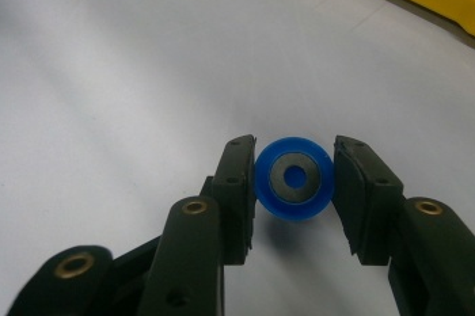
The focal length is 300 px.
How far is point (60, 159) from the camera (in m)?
0.135
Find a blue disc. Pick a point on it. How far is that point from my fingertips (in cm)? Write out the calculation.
Where the fingertips would meet: pixel (294, 170), depth ≈ 11.2 cm
Blue disc: pixel (293, 164), depth ≈ 9.0 cm
Forward = object depth − fingertip depth = 9.0 − 11.2 = -2.2 cm
Right of the fingertips ≈ -0.2 cm
Down from the fingertips ≈ -0.3 cm
Total distance = √(forward² + right² + down²) = √((-2.2)² + (-0.2)² + (-0.3)²) = 2.2 cm
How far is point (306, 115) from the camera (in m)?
0.148
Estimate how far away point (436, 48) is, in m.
0.173
